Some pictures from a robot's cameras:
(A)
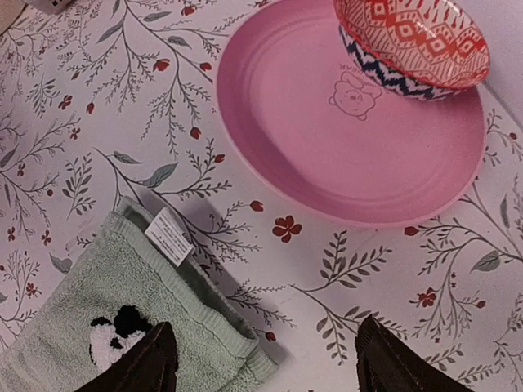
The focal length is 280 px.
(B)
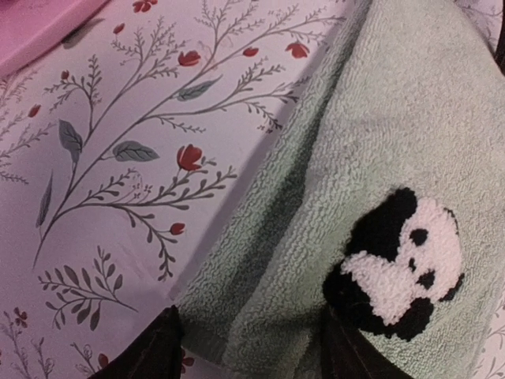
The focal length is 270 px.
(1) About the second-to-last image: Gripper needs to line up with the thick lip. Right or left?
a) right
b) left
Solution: a
